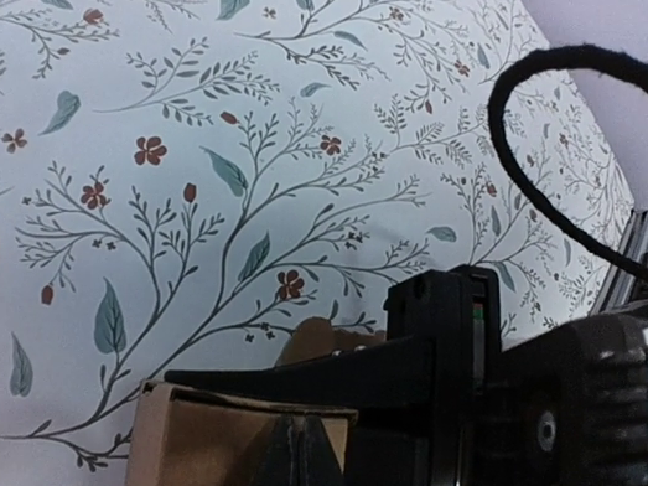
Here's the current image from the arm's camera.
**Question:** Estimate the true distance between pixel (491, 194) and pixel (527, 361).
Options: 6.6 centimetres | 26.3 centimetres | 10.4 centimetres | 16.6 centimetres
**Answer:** 26.3 centimetres

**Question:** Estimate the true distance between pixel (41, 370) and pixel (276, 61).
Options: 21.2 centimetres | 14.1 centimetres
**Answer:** 21.2 centimetres

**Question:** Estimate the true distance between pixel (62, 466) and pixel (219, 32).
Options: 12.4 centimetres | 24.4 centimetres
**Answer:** 24.4 centimetres

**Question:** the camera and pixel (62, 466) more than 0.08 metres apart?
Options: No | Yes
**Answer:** Yes

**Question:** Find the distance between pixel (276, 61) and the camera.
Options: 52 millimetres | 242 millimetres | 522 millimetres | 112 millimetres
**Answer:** 242 millimetres

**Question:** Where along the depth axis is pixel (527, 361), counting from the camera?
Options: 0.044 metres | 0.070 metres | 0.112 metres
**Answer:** 0.070 metres

